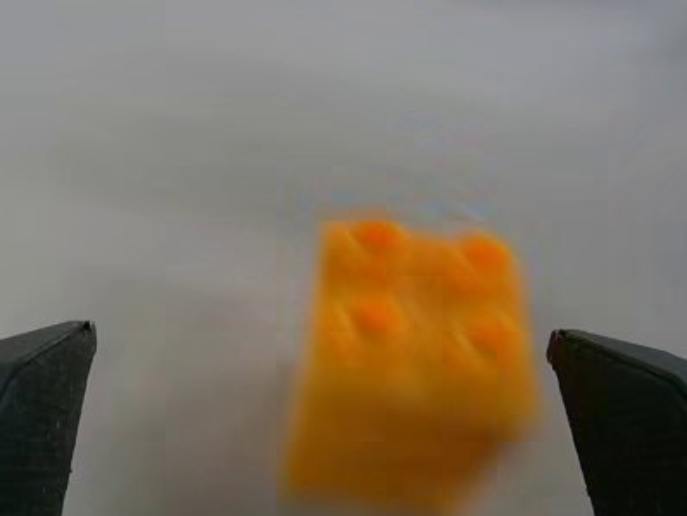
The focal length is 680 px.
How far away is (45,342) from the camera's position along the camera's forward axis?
0.081 m

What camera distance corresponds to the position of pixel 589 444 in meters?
0.092

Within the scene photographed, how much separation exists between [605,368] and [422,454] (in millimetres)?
30

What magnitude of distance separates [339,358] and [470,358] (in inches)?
0.73

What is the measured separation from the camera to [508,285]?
108 mm

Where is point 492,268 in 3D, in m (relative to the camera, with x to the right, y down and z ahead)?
(0.023, 0.002, 0.109)

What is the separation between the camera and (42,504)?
73mm

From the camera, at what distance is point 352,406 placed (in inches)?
3.80

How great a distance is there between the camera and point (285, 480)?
0.111m

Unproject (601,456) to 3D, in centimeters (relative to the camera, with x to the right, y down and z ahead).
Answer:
(3.3, 2.6, 8.9)

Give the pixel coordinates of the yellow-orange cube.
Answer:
[416, 366]

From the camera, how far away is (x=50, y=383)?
79 millimetres

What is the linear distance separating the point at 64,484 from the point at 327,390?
0.123ft

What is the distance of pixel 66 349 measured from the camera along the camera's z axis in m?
0.086
